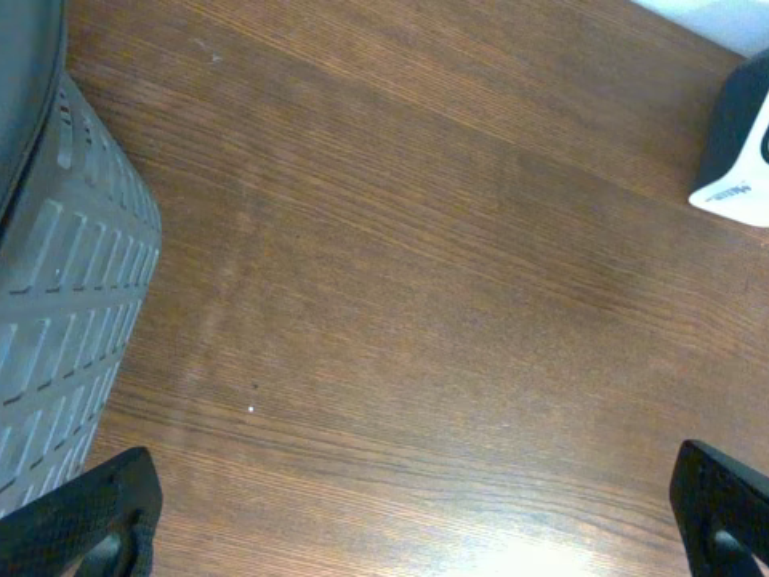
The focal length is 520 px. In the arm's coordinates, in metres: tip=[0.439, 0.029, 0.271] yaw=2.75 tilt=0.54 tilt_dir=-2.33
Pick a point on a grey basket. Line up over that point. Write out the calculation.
Grey basket: at (7, 427)
Going straight down, the gripper lands at: (336, 354)
Gap right in the image ≈ -0.115 m
Gap up in the image ≈ -0.007 m
Image right, in the arm's axes = (cos(yaw), sin(yaw)) = (cos(2.75), sin(2.75)) = (-0.924, 0.382)
Image up, in the arm's axes = (-sin(yaw), cos(yaw)) = (-0.382, -0.924)
Move = gap right * image right + gap up * image up = -0.115 * (-0.924, 0.382) + (-0.007) * (-0.382, -0.924) = (0.109, -0.037) m
Goal = tip + move = (0.439, 0.029) + (0.109, -0.037) = (0.548, -0.008) m
Distance to move = sqrt(0.109^2 + (-0.037)^2) = 0.115 m
Lined up before moving (within 0.02 m)? 0.115 >= 0.02, so no
